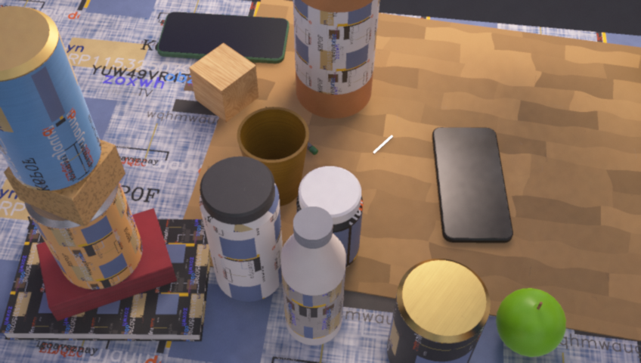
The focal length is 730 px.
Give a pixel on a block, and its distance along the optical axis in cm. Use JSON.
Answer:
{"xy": [224, 82], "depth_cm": 79.1}

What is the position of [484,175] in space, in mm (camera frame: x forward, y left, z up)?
(773, -173, 6)

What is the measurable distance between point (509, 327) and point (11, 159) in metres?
0.422

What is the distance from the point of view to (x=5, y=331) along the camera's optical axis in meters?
0.660

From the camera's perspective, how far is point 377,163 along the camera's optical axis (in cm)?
79.2

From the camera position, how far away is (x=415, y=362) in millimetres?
607

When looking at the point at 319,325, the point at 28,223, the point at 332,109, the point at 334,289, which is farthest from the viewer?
the point at 332,109

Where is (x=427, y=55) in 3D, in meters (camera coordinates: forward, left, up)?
(0.888, -0.129, 0.152)

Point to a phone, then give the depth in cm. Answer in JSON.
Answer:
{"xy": [227, 29], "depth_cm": 90.1}

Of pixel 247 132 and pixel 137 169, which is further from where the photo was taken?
pixel 137 169

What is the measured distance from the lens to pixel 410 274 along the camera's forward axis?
591 mm

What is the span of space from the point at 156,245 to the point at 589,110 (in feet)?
1.658

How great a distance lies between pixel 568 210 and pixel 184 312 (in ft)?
1.312

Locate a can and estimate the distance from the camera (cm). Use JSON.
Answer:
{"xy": [438, 314], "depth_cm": 57.1}

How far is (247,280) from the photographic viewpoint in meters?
0.656

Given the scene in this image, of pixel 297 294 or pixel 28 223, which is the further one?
pixel 28 223

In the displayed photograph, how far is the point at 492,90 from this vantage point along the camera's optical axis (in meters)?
0.855

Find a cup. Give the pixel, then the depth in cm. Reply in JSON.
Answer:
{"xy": [277, 143], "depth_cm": 75.4}

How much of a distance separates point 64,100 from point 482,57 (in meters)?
0.554

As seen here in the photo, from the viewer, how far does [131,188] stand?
774 mm

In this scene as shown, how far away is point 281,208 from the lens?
758 mm
